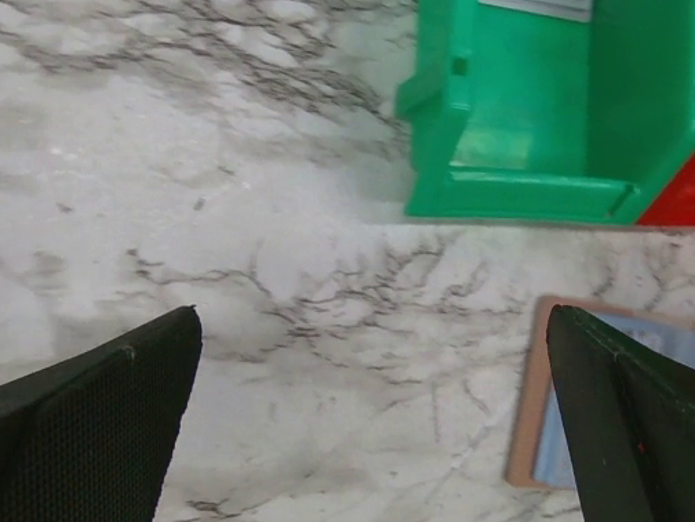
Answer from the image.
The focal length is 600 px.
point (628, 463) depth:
96 mm
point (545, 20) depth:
305 mm
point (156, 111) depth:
274 mm
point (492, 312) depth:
312 mm
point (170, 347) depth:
133 mm
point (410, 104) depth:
267 mm
